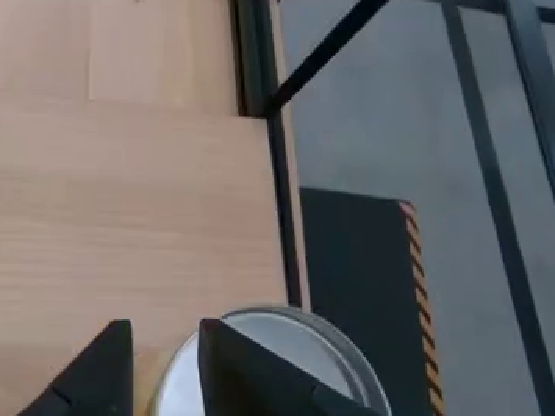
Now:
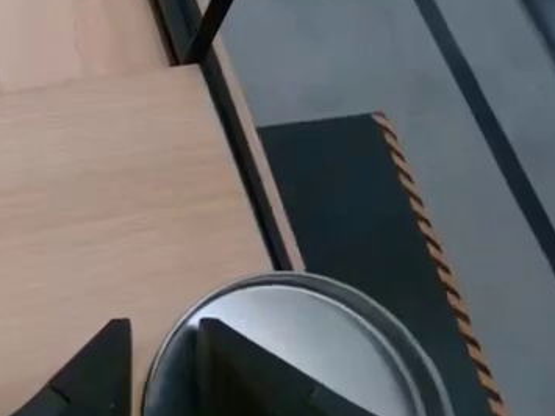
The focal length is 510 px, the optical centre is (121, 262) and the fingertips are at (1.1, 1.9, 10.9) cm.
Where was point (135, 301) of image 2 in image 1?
[161, 305]
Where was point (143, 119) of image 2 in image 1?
[207, 154]
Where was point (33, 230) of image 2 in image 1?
[93, 224]
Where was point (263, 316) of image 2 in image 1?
[261, 338]
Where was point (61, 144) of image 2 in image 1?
[134, 158]
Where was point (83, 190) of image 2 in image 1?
[142, 200]
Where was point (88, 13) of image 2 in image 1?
[179, 50]
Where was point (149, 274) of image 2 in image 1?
[178, 285]
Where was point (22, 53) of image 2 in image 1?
[114, 71]
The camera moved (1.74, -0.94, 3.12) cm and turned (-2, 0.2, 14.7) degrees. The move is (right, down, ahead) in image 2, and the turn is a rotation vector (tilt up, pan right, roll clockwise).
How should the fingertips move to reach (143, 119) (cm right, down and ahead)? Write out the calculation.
Same point in image 1: (207, 154)
Lens distortion: small
Without the rotation = (207, 154) rotated by (2, -0.2, -14.7) degrees = (173, 117)
Shift in x = 173 - 143 = 30 px
Pixels from centre = 173 - 121 = 52 px
Depth = (focal length * move right - pixels from centre * move ahead) / shift = (510 * 1.74 - 52 * 3.12) / 30 = (887.4 - 162.24) / 30 = 725.16 / 30 = 24.2 cm
Right of the camera = (x - centre x) * depth / focal length = (143 - 121) * 24.2 / 510 = 1.0 cm
Down from the camera = (y - centre y) * depth / focal length = (119 - 262) * 24.2 / 510 = -6.8 cm
Offset = (right, down, depth) - fingertips = (1.0, -6.8, 24.2) - (1.1, 1.9, 10.9) = (-0.1, -8.7, 13.3) cm
If I closed now, would that point be between the fingertips? no
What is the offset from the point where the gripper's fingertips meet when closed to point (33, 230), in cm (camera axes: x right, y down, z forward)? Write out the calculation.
Same point in image 1: (93, 224)
Lens distortion: small
Without the rotation = (93, 224) rotated by (2, -0.2, -14.7) degrees = (80, 215)
Shift in x = 80 - 33 = 47 px
Pixels from centre = 80 - 121 = -41 px
Depth = (focal length * move right - pixels from centre * move ahead) / shift = (510 * 1.74 - (-41) * 3.12) / 47 = (887.4 - (-127.92)) / 47 = 1015.32 / 47 = 21.6 cm
Right of the camera = (x - centre x) * depth / focal length = (33 - 121) * 21.6 / 510 = -3.7 cm
Down from the camera = (y - centre y) * depth / focal length = (230 - 262) * 21.6 / 510 = -1.4 cm
Offset = (right, down, depth) - fingertips = (-3.7, -1.4, 21.6) - (1.1, 1.9, 10.9) = (-4.8, -3.3, 10.7) cm
If I closed now, would that point be between the fingertips? no
